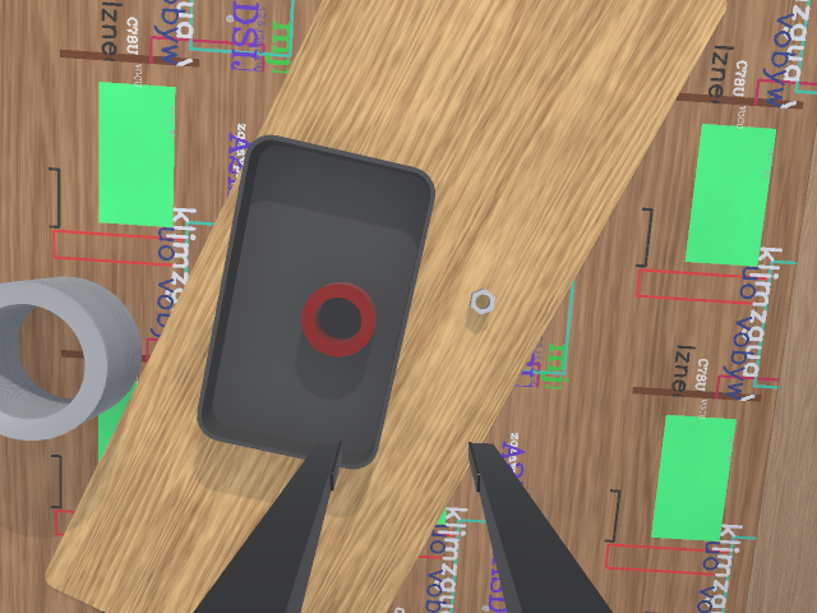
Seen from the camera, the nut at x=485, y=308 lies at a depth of 40cm.
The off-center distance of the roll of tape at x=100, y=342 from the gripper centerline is 20cm to the left.
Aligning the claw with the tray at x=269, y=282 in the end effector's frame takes 10cm to the left and 1cm up.
